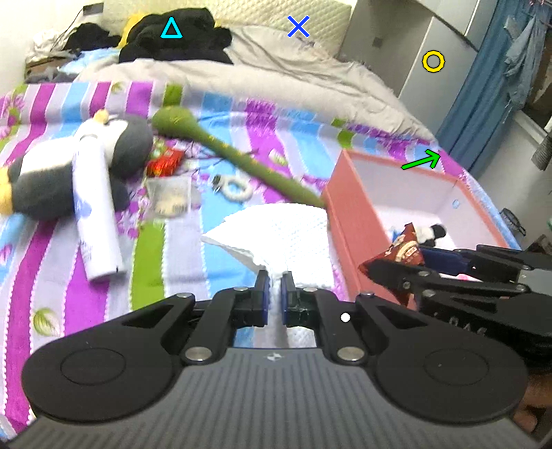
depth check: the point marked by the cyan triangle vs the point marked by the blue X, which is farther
point marked by the blue X

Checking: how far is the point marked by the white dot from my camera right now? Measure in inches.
3.0

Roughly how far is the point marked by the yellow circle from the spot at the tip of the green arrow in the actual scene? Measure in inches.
55.4

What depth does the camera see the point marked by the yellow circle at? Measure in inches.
58.2

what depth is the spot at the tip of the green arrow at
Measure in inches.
30.4

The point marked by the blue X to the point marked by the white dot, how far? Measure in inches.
80.0

